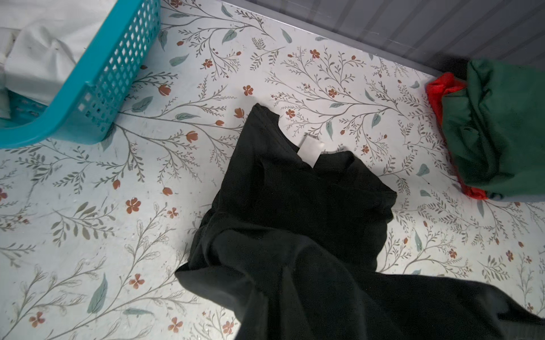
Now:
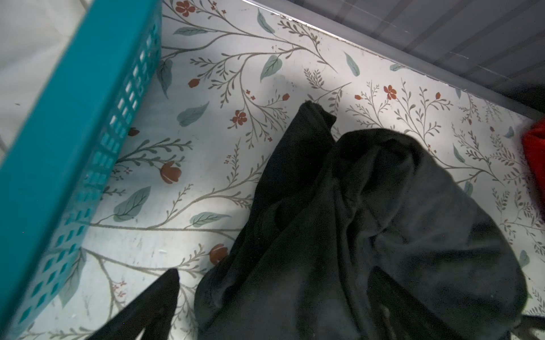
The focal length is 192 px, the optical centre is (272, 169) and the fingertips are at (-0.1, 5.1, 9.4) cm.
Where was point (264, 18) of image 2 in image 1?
[226, 8]
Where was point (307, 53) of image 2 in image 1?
[254, 29]
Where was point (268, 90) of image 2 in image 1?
[227, 49]
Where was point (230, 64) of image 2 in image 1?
[202, 33]
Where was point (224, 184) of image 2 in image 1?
[196, 99]
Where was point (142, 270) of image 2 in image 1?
[146, 138]
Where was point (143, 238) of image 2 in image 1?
[147, 122]
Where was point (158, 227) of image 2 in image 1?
[156, 118]
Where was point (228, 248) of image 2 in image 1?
[198, 134]
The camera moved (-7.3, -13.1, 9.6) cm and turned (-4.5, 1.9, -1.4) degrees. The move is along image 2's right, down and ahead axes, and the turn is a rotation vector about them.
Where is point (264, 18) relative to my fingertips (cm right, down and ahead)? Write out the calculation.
Match in image 1: (226, 8)
Lens distortion: small
Without the rotation = (226, 8) rotated by (4.5, -1.9, 1.4) degrees = (220, -22)
Parallax in x = 220 − 264 = -44 px
Pixels from centre = 220 − 272 = -52 px
Depth = (focal length × move right − pixels from centre × move ahead) ÷ parallax = (192 × (-7.3) − (-52) × 9.6) ÷ (-44) = (-1401.6 − (-499.2)) ÷ (-44) = -902.4 ÷ (-44) = 20.5 cm
Right of the camera ≈ -0.9 cm
Down from the camera ≈ -15.2 cm
Offset = (right, down, depth) − fingertips = (-0.9, -15.2, 20.5) − (-0.1, 5.1, 9.4) = (-0.8, -20.3, 11.1) cm
Between the fingers? no
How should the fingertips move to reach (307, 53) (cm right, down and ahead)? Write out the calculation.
Match in image 1: (254, 29)
Lens distortion: small
Without the rotation = (254, 29) rotated by (4.5, -1.9, 1.4) degrees = (250, 3)
Parallax in x = 250 − 307 = -57 px
Pixels from centre = 250 − 272 = -22 px
Depth = (focal length × move right − pixels from centre × move ahead) ÷ parallax = (192 × (-7.3) − (-22) × 9.6) ÷ (-57) = (-1401.6 − (-211.2)) ÷ (-57) = -1190.4 ÷ (-57) = 20.9 cm
Right of the camera ≈ 3.8 cm
Down from the camera ≈ -11.9 cm
Offset = (right, down, depth) − fingertips = (3.8, -11.9, 20.9) − (-0.1, 5.1, 9.4) = (3.9, -17.0, 11.5) cm
Between the fingers? no
